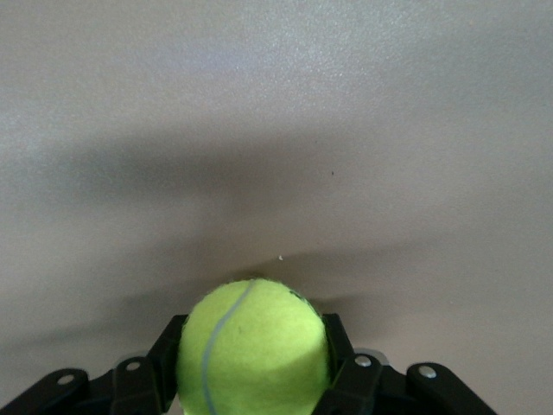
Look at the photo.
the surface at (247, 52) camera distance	132 millimeters.
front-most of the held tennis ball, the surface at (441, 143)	The held tennis ball.
